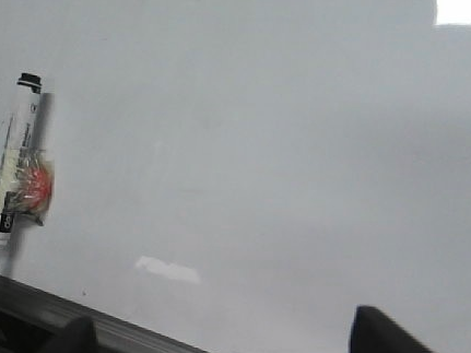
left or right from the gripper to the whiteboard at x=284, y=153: right
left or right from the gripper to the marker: left
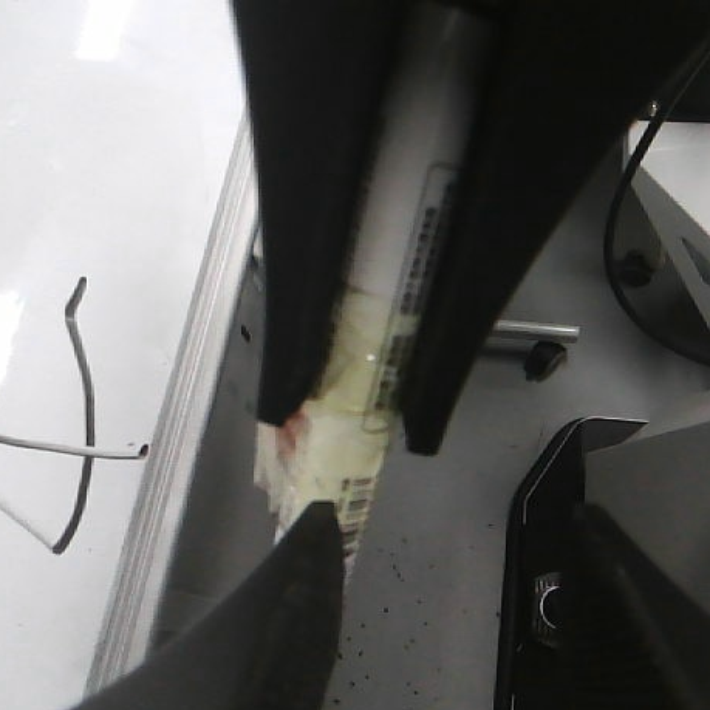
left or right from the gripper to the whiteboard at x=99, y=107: left
